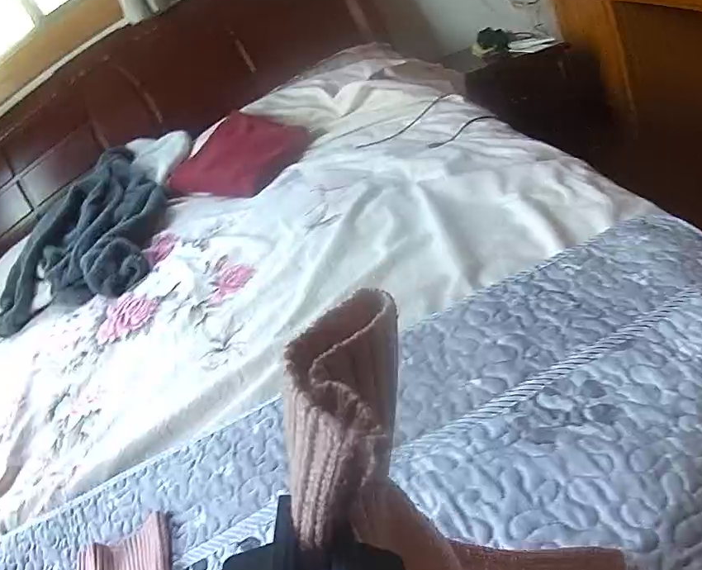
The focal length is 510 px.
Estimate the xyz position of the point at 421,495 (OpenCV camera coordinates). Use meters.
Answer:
(0.055, 0.156, 0.359)

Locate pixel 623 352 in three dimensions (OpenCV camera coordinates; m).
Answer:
(0.234, 0.048, 0.389)

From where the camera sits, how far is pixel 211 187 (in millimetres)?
1188

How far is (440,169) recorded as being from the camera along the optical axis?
0.821m

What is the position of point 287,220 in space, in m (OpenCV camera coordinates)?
(-0.110, -0.117, 0.900)

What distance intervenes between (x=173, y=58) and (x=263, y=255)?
3.413ft

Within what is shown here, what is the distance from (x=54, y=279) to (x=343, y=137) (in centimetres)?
75.7

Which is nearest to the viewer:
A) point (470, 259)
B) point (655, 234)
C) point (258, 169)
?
point (655, 234)

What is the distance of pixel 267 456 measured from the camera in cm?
47.4

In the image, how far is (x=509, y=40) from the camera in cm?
154.5

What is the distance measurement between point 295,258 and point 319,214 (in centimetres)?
11.6

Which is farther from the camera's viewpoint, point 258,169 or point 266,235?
point 258,169

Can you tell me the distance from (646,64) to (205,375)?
5.997 ft

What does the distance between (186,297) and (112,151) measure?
36.05 inches

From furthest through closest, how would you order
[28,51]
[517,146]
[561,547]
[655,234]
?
1. [28,51]
2. [517,146]
3. [655,234]
4. [561,547]

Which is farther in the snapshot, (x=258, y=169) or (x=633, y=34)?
(x=633, y=34)

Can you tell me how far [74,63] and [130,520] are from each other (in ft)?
5.048

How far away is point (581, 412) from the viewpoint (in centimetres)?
36.1

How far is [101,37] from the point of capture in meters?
1.413

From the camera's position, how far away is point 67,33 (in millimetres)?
1423

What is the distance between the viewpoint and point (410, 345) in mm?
518

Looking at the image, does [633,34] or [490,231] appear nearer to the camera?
[490,231]

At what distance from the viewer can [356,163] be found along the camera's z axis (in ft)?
3.216
